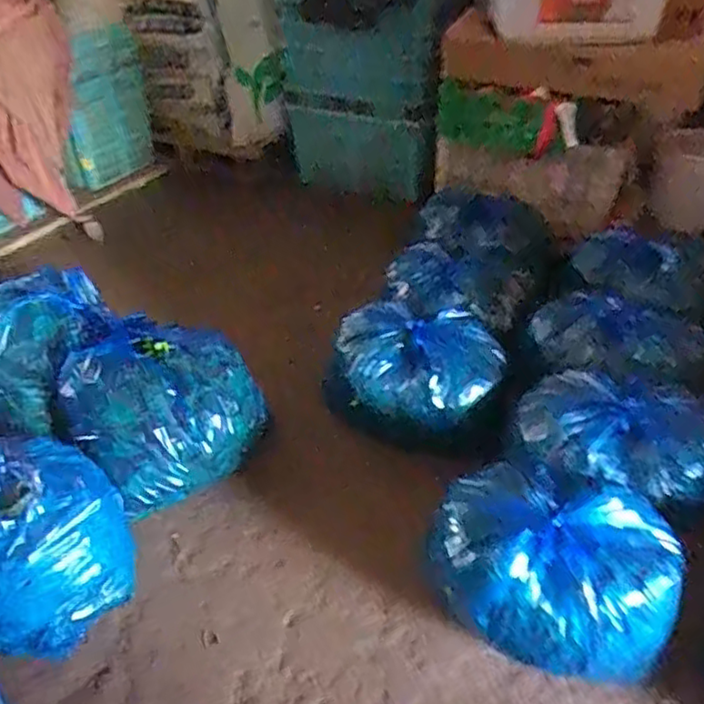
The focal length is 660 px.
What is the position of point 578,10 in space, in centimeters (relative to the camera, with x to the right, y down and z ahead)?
(61.2, -92.1, 179.0)

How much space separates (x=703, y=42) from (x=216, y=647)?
2.129m

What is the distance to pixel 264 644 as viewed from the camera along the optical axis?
1.293 metres

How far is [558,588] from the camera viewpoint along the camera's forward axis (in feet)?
3.579

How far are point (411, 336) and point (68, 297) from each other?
862 mm

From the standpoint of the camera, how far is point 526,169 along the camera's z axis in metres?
2.184

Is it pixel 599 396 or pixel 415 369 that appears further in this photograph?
pixel 415 369

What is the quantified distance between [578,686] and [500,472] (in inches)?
15.81

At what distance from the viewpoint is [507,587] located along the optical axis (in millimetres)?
1105

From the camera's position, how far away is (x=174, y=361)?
152.3cm

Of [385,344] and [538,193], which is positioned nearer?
[385,344]

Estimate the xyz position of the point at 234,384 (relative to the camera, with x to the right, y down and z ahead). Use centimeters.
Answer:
(-28.0, 7.7, 157.6)

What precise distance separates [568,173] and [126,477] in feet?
5.546

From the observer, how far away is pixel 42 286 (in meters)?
1.673

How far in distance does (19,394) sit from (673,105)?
208.5 centimetres

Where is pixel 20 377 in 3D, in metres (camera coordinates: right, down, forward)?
(-0.784, 0.059, 1.570)

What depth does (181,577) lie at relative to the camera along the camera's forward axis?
4.648 ft

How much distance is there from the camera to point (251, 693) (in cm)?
122.4

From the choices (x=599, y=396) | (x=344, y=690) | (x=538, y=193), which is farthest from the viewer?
(x=538, y=193)

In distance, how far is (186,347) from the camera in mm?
1535

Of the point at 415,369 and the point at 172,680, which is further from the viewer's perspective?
the point at 415,369

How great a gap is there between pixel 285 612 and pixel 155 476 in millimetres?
410

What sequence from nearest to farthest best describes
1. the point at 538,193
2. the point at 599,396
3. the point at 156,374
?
the point at 599,396, the point at 156,374, the point at 538,193
